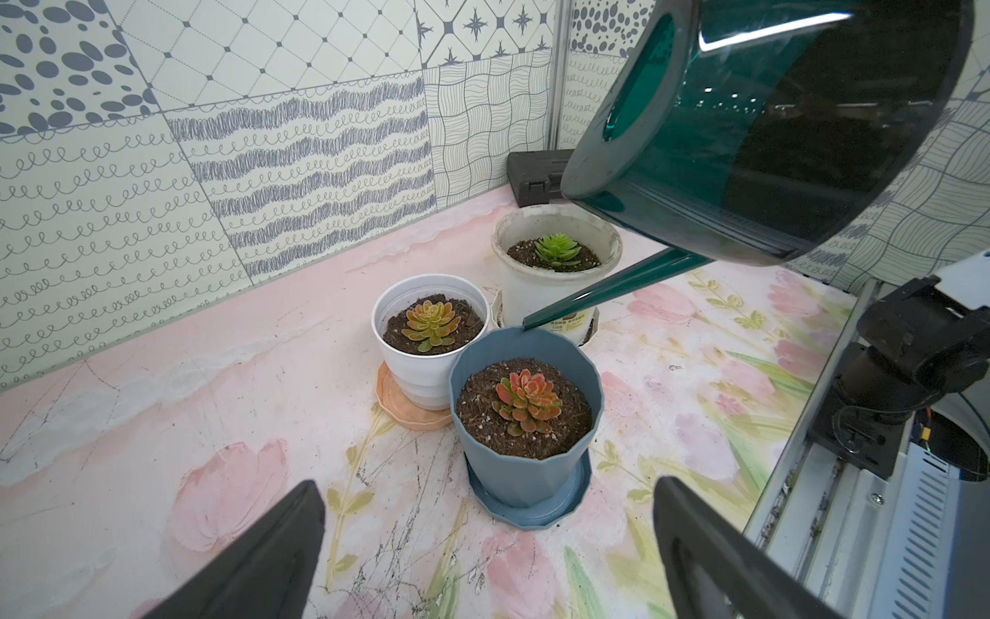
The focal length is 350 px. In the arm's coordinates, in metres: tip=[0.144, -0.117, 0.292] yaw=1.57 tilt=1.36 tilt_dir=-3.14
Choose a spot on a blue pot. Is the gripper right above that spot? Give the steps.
Blue pot: at (517, 480)
Where the gripper would land: below the image
Offset right in the image ≈ 0.016 m
Offset up in the image ≈ 0.092 m
Image right, in the arm's axes = (cos(yaw), sin(yaw)) = (cos(1.57), sin(1.57)) = (0.001, 1.000)
Image up, in the arm's axes = (-sin(yaw), cos(yaw)) = (-1.000, 0.001)
Move = offset right × image right + offset up × image up = 0.016 × (0.001, 1.000) + 0.092 × (-1.000, 0.001) = (-0.092, 0.016) m
Target = tip + move = (0.144, -0.117) + (-0.092, 0.016) = (0.052, -0.101) m
Distance to move = √((-0.092)² + 0.016²) = 0.093 m
Lined up (within 0.02 m)? 0.093 ≥ 0.02, so no
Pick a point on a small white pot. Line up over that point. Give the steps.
Small white pot: at (421, 372)
Where the gripper would land: below the image
Offset right in the image ≈ -0.076 m
Offset up in the image ≈ 0.193 m
Image right, in the arm's axes = (cos(yaw), sin(yaw)) = (cos(1.57), sin(1.57)) = (0.001, 1.000)
Image up, in the arm's axes = (-sin(yaw), cos(yaw)) = (-1.000, 0.001)
Move = offset right × image right + offset up × image up = -0.076 × (0.001, 1.000) + 0.193 × (-1.000, 0.001) = (-0.193, -0.076) m
Target = tip + move = (0.144, -0.117) + (-0.193, -0.076) = (-0.049, -0.193) m
Distance to move = √((-0.193)² + (-0.076)²) = 0.207 m
Lined up to begin with (within 0.02 m)? 0.207 ≥ 0.02, so no
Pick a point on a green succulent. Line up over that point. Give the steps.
Green succulent: at (558, 248)
Where the gripper would land: below the image
Offset right in the image ≈ 0.090 m
Offset up in the image ≈ 0.361 m
Image right, in the arm's axes = (cos(yaw), sin(yaw)) = (cos(1.57), sin(1.57)) = (0.001, 1.000)
Image up, in the arm's axes = (-sin(yaw), cos(yaw)) = (-1.000, 0.001)
Move = offset right × image right + offset up × image up = 0.090 × (0.001, 1.000) + 0.361 × (-1.000, 0.001) = (-0.361, 0.090) m
Target = tip + move = (0.144, -0.117) + (-0.361, 0.090) = (-0.217, -0.027) m
Distance to move = √((-0.361)² + 0.090²) = 0.372 m
Lined up to begin with (within 0.02 m)? 0.372 ≥ 0.02, so no
